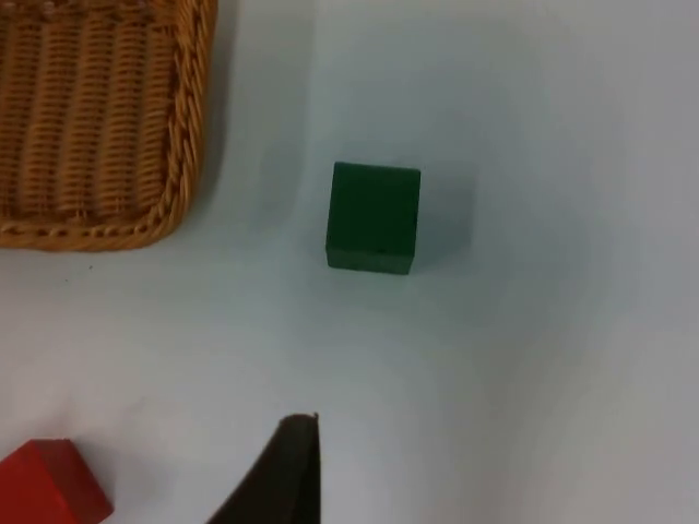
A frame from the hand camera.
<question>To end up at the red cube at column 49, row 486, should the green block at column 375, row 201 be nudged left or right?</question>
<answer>left</answer>
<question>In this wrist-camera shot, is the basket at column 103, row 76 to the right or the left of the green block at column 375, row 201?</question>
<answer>left</answer>
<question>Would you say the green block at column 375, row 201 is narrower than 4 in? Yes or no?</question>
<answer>Yes.</answer>
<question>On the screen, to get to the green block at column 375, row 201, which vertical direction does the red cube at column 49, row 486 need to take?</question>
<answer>up</answer>
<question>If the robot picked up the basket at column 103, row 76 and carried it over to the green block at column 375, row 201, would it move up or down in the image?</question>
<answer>down</answer>
